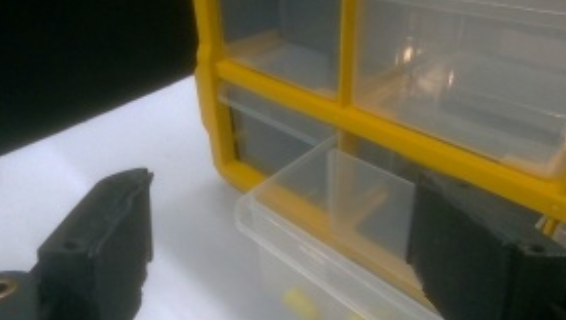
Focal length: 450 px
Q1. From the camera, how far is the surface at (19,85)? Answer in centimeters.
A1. 46.8 centimetres

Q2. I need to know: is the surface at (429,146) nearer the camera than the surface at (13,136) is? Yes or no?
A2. Yes

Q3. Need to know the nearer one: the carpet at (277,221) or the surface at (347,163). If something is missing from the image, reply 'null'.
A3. null

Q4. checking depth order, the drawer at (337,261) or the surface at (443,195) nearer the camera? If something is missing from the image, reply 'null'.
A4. The surface at (443,195)

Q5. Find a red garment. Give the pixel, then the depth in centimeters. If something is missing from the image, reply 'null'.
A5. null

